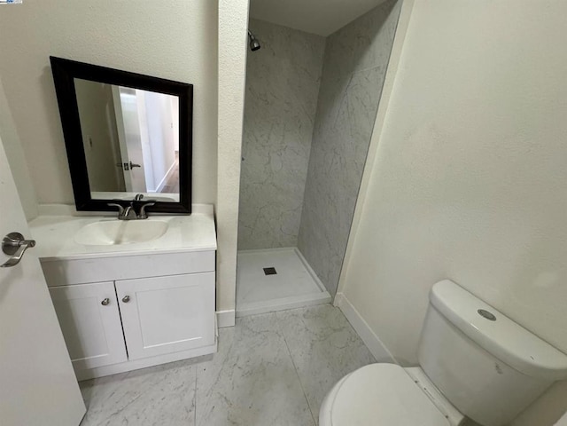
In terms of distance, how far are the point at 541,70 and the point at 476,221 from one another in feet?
1.73

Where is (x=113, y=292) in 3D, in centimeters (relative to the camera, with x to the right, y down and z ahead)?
(-76, 36, 104)

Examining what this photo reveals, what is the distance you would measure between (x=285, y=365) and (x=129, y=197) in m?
1.34

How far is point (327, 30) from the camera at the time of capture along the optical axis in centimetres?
175

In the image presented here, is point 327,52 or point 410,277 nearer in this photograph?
point 410,277

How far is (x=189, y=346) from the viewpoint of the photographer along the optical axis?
129cm

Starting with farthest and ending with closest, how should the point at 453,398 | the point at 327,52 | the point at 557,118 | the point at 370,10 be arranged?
the point at 327,52, the point at 370,10, the point at 453,398, the point at 557,118

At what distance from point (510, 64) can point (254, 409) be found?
1.81 metres

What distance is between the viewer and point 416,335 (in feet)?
3.95

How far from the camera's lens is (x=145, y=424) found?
41.6 inches

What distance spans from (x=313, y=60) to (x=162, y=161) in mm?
1488

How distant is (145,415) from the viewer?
109 centimetres

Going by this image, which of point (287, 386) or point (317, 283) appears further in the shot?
point (317, 283)

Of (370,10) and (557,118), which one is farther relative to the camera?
(370,10)

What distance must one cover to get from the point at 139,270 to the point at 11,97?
978 mm

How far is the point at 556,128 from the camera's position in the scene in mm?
716

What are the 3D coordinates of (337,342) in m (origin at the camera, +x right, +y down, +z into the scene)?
(0.37, 0.88, 1.58)

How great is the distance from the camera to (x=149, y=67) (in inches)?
45.6

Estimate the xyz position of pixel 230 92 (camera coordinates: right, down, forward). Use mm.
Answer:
(-244, -556, 1070)

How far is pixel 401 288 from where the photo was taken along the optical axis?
128cm

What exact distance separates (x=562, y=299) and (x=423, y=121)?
848 mm

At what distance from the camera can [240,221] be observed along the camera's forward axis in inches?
91.8

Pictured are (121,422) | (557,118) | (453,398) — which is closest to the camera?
(557,118)
